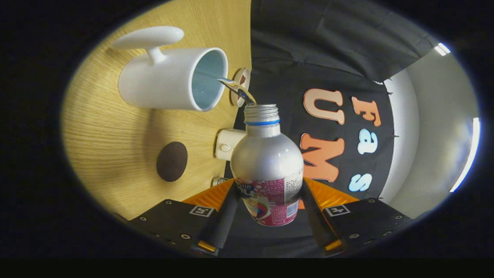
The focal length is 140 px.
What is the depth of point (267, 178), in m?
0.100
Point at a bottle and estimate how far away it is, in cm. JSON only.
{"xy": [267, 159], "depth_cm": 10.1}
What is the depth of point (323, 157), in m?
0.803
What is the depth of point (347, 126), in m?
0.848
